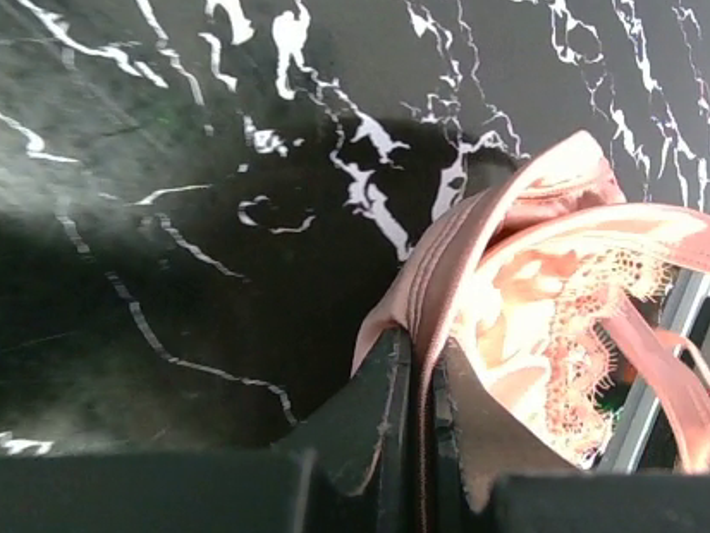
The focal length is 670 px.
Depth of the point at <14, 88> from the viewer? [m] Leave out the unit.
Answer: 0.128
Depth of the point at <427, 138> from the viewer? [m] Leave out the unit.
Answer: 0.207
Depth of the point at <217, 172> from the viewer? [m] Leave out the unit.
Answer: 0.160
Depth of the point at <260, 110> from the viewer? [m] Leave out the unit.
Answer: 0.164
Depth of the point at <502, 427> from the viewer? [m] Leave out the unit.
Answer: 0.088
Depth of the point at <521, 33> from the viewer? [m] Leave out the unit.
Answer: 0.231
